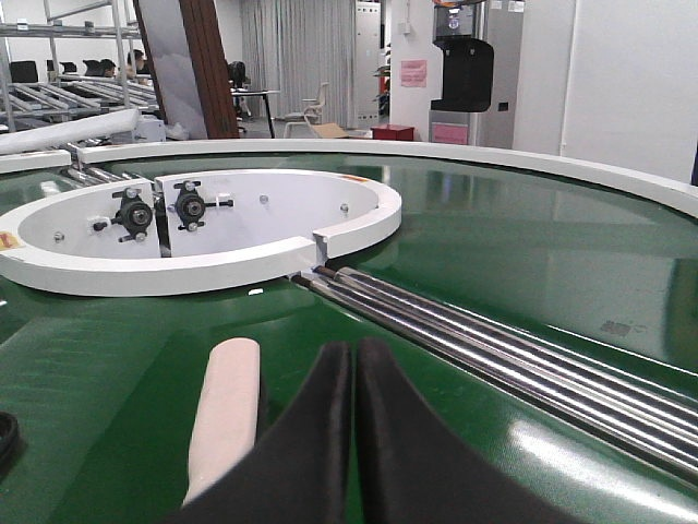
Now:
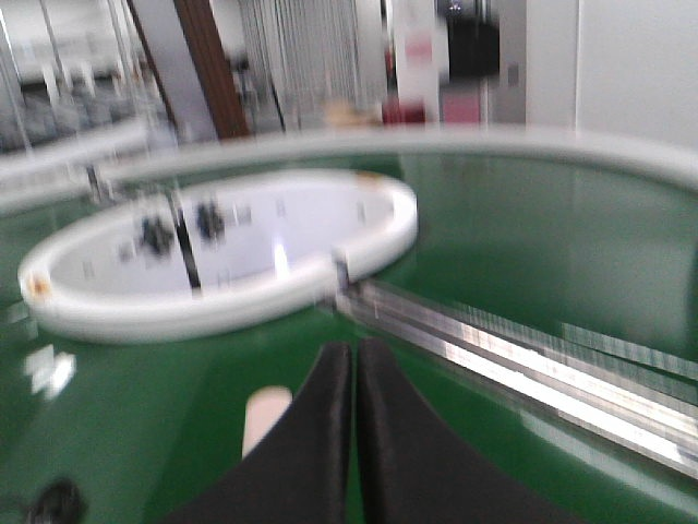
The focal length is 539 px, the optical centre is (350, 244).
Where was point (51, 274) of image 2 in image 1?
[20, 232]
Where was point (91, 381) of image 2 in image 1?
[47, 327]
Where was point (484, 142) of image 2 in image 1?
[472, 158]
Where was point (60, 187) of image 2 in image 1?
[39, 158]
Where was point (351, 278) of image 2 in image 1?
[330, 258]
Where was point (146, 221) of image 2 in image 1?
[124, 192]
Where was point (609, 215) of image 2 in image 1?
[589, 228]
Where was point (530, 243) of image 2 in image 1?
[511, 245]
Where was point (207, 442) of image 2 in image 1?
[164, 390]
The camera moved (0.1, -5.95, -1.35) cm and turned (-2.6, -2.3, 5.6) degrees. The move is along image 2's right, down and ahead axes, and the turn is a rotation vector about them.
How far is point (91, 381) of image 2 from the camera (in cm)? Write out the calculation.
In image 1: (47, 327)
Lens distortion: small
Corrected for the turn = (47, 327) rotated by (2.6, 2.3, -5.6) degrees = (85, 328)
Disparity in y = 328 - 381 = -53 px
Pixels from centre = 328 - 244 = 84 px
Depth = (focal length · move down - pixels from centre · move ahead) / disparity = (539 · (-5.95) - 84 · (-1.35)) / (-53) = (-3207.05 - (-113.4)) / (-53) = -3093.65 / (-53) = 58.4 cm
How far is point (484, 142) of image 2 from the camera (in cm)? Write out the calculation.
In image 1: (472, 158)
Lens distortion: small
Corrected for the turn = (472, 158) rotated by (2.6, 2.3, -5.6) degrees = (486, 119)
Disparity in y = 119 - 142 = -23 px
Pixels from centre = 119 - 244 = -125 px
Depth = (focal length · move down - pixels from centre · move ahead) / disparity = (539 · (-5.95) - (-125) · (-1.35)) / (-23) = (-3207.05 - 168.75) / (-23) = -3375.8 / (-23) = 146.8 cm
